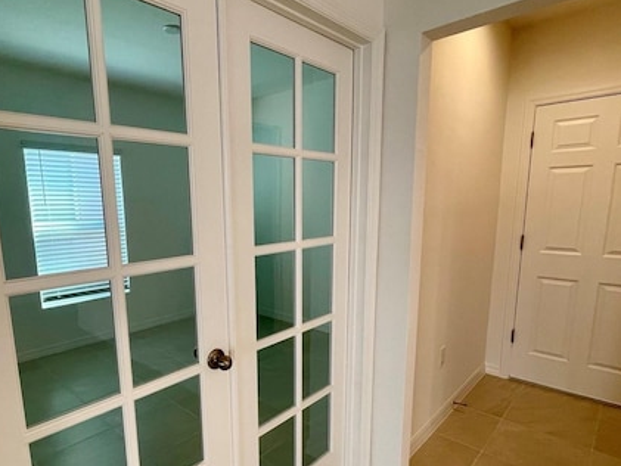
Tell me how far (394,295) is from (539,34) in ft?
7.60

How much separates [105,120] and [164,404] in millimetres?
804

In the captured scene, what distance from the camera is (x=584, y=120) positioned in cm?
274

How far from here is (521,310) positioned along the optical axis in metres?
2.98

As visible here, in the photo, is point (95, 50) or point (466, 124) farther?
point (466, 124)

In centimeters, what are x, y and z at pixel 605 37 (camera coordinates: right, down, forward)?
(179, -118, 268)

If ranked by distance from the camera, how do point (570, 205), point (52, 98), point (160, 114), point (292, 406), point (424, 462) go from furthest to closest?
point (570, 205), point (424, 462), point (292, 406), point (160, 114), point (52, 98)

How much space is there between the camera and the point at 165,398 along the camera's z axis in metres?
1.00

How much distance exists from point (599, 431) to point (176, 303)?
2732 millimetres

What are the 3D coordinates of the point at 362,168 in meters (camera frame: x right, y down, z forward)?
(0.20, -0.26, 1.62)

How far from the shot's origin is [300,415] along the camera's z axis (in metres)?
1.46

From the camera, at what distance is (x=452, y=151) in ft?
7.16

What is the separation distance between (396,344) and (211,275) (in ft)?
3.18

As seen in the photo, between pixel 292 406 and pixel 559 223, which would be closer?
pixel 292 406

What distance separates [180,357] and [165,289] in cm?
21

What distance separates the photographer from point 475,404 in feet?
8.56

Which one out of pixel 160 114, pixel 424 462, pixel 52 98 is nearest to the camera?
pixel 52 98

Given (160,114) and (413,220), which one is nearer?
(160,114)

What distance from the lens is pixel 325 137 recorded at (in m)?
1.52

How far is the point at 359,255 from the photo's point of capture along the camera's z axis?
5.46ft

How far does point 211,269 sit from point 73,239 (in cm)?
40

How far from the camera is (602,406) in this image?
8.84 ft

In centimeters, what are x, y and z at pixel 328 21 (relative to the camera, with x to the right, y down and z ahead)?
(4, -73, 138)
